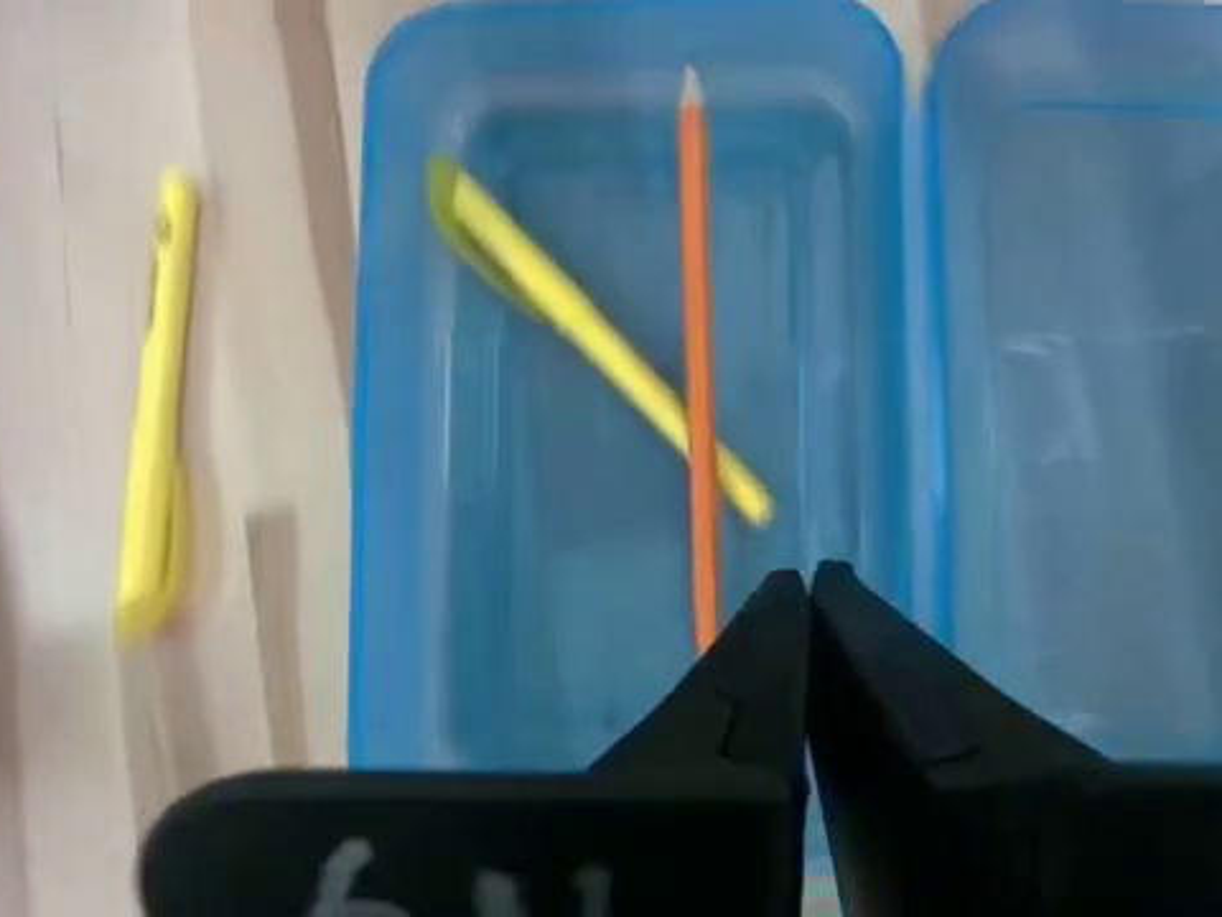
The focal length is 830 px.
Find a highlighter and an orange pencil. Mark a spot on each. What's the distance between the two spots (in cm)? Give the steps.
Highlighter: at (148, 406), depth ≈ 24.4 cm
Orange pencil: at (693, 357), depth ≈ 24.0 cm
Gap in the image plane ≈ 16.3 cm
Depth gap = 24.4 − 24.0 = 0.4 cm
Straight-line distance = √(gap in the image plane² + depth gap²) = √(16.3² + 0.4²) = 16.3 cm
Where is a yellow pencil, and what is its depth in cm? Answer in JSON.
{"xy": [589, 332], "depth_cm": 23.5}
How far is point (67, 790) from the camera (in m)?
0.241
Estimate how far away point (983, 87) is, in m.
0.243
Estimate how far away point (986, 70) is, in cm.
24.3
